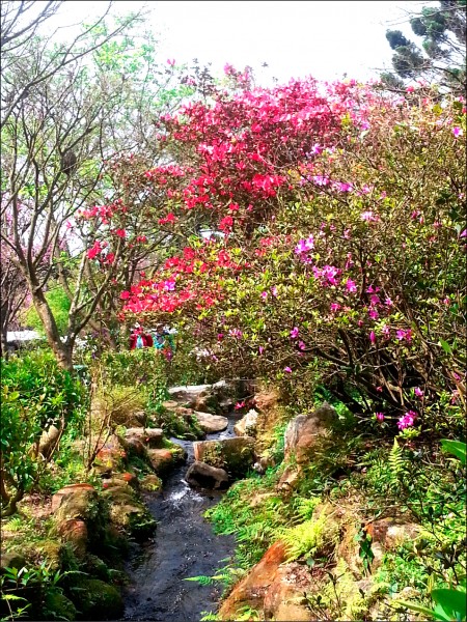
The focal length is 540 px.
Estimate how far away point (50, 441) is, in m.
6.340
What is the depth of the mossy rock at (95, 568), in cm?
514.5
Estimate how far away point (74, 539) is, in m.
5.113
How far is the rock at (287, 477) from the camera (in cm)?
603.9
